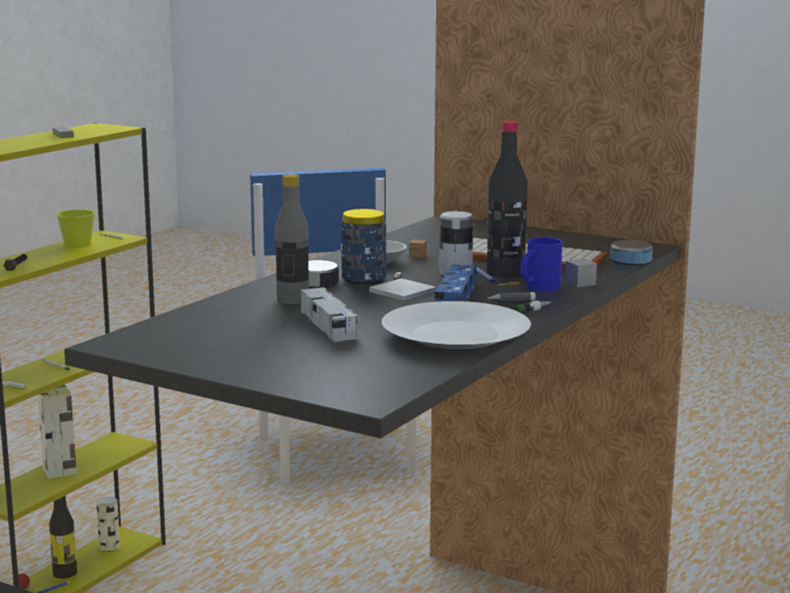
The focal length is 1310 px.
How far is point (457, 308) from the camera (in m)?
2.302
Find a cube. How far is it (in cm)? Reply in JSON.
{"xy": [580, 273], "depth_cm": 250.1}
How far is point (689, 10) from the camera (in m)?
2.710
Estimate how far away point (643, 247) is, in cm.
267.2
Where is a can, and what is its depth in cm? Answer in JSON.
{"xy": [455, 240], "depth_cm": 253.9}
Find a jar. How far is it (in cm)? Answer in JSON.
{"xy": [363, 246], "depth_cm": 249.7}
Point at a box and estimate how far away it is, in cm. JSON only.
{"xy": [330, 315], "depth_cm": 217.5}
